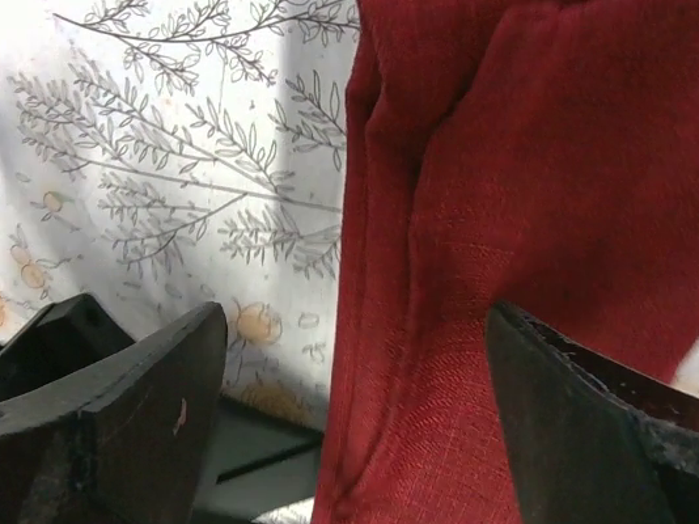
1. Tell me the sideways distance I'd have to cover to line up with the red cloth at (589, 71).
Right 53 millimetres
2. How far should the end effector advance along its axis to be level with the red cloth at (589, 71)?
29 millimetres
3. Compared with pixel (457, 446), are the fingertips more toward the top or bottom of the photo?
Top
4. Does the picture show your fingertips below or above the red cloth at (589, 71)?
Below
